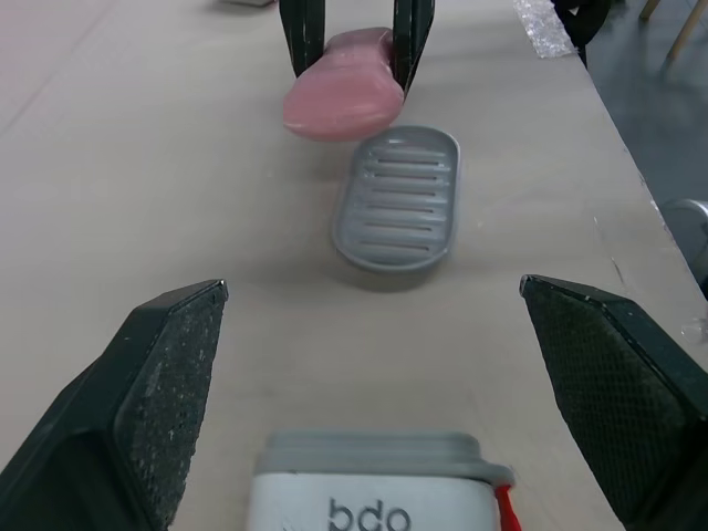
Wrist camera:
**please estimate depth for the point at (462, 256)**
19.6 centimeters.

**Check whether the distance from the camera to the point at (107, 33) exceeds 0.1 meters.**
Yep.

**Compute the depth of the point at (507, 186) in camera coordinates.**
21.8 centimeters.

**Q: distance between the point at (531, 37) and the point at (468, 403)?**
27.4 centimeters.

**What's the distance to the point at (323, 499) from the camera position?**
10.6 centimeters.

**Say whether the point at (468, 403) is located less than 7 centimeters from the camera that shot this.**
Nope.

